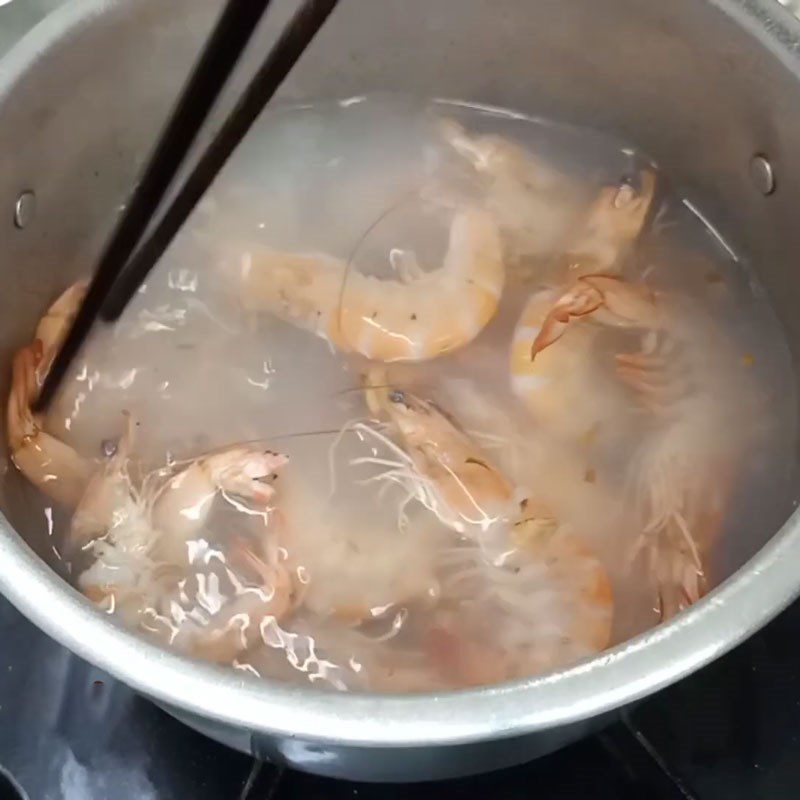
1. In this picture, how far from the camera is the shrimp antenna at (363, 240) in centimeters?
roughly 43.0cm
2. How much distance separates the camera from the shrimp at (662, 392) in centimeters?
roughly 40.6cm
